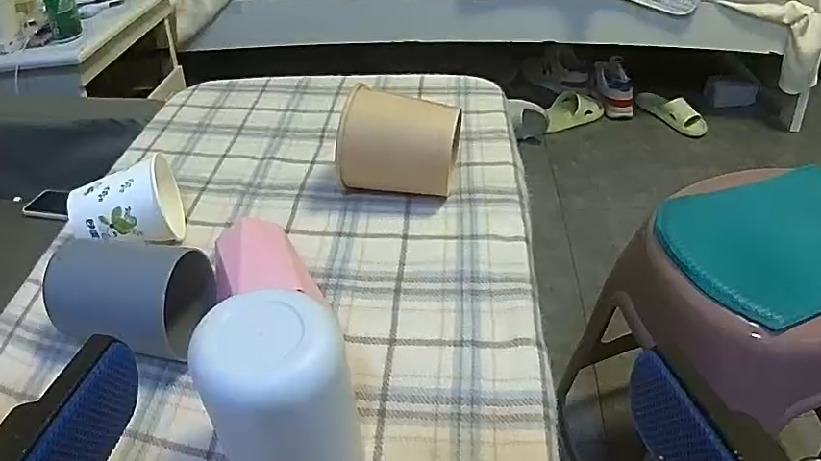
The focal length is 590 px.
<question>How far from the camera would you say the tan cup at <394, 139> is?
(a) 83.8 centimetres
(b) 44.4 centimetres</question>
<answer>(b)</answer>
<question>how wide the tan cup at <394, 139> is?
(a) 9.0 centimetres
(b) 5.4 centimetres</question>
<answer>(a)</answer>
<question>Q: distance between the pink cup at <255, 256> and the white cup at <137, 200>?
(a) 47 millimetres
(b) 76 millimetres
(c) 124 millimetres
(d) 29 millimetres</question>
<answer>(c)</answer>
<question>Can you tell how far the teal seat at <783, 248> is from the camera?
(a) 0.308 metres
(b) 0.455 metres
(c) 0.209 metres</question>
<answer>(b)</answer>
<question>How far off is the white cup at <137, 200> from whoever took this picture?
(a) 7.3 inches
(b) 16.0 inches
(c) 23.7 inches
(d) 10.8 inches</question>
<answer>(b)</answer>
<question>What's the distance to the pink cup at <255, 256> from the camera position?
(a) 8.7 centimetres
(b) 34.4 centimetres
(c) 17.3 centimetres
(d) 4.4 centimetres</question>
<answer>(b)</answer>
